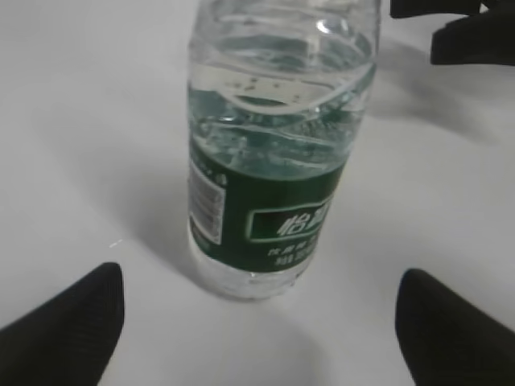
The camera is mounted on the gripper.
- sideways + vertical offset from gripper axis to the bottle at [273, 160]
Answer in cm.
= right: 0.3, up: 3.4
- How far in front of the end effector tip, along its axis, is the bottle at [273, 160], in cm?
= 1.8
